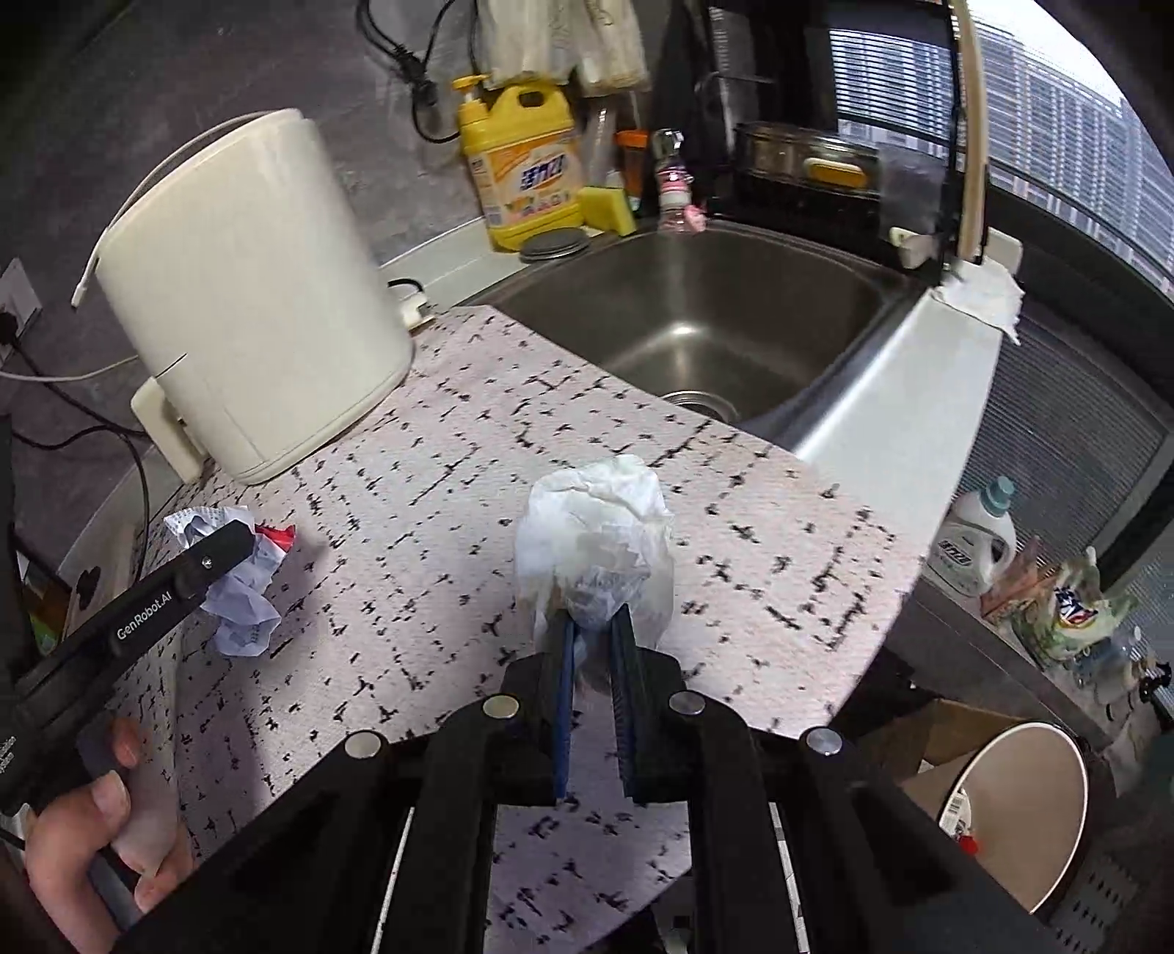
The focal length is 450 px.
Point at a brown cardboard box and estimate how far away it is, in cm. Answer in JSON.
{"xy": [943, 730], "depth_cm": 43.8}
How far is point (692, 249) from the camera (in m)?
0.478
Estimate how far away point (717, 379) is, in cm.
53.4
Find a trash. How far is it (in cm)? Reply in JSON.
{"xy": [596, 525], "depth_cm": 13.6}
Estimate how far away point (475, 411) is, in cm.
29.0
